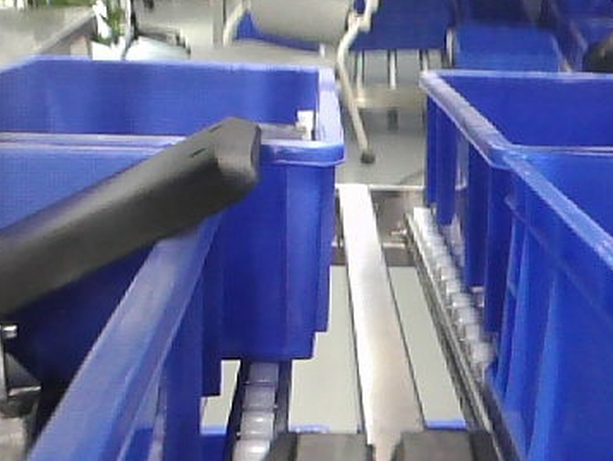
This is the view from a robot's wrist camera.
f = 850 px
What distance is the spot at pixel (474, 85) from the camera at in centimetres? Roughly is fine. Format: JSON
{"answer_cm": 92}
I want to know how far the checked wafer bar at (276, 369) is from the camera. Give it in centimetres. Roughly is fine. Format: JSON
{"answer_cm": null}
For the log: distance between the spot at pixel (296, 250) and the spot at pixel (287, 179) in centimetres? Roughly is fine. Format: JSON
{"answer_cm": 5}
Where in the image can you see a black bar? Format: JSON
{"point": [60, 231]}
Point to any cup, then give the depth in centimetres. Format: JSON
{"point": null, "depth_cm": null}
